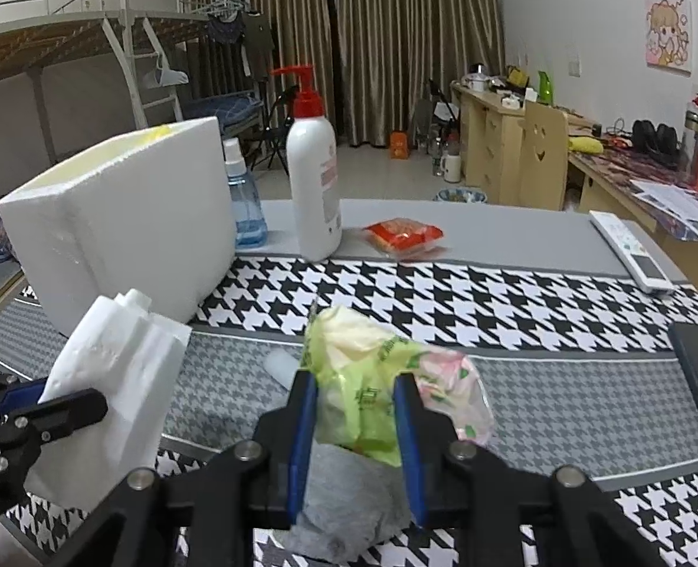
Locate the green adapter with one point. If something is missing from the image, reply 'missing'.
missing

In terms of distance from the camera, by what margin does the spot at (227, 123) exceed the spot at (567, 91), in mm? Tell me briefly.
Approximately 1182 mm.

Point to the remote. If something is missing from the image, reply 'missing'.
(631, 251)

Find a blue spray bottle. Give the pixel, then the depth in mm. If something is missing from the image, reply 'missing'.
(243, 206), 396 mm

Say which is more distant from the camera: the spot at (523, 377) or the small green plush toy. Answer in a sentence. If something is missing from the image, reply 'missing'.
missing

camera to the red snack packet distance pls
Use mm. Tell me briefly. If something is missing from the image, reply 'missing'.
About 373 mm.

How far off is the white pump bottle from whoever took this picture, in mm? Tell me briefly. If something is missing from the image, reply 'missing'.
About 335 mm.

